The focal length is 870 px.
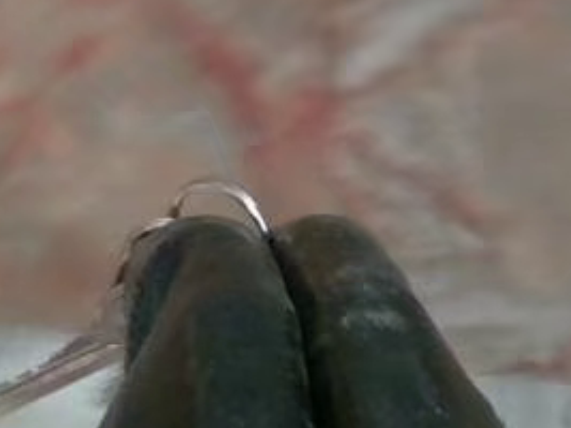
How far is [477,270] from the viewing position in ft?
1.89

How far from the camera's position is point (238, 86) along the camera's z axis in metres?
0.43

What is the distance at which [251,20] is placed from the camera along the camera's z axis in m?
0.40

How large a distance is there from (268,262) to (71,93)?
1.222 feet

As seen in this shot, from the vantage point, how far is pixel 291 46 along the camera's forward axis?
0.42 metres

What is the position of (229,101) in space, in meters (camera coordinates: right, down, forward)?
(-0.030, -0.059, 0.442)

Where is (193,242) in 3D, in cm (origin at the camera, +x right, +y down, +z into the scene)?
(-0.9, 0.3, 7.9)

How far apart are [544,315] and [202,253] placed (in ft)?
1.91

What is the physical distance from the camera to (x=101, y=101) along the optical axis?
436 millimetres

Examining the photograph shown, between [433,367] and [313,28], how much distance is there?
1.174 feet

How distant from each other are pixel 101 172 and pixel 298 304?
41.6 cm

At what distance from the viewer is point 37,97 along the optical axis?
0.43 m

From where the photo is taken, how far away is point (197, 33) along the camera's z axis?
16.01 inches

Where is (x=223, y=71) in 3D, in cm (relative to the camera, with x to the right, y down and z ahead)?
(-3.2, -7.2, 42.6)

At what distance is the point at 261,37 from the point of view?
16.16 inches

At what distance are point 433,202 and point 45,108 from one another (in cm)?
23.1

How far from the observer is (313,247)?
8.3 centimetres
